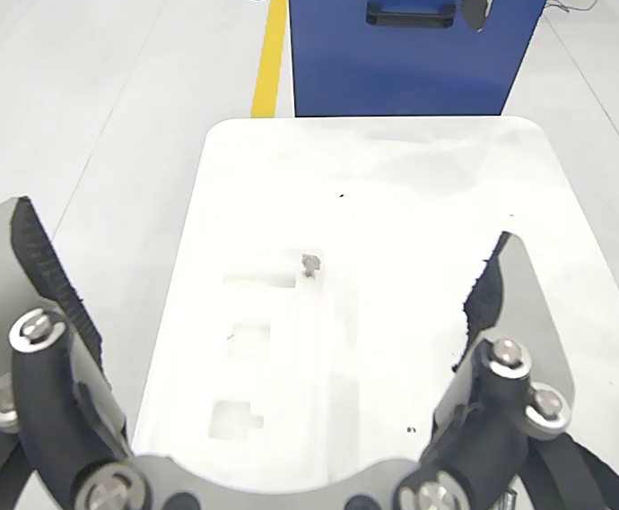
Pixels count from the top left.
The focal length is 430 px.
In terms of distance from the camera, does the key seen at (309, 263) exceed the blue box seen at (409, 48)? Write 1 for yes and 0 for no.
0
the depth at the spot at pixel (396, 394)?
0.511 metres
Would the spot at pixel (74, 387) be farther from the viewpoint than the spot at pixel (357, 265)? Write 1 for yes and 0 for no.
0
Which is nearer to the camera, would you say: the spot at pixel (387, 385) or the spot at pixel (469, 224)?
the spot at pixel (387, 385)
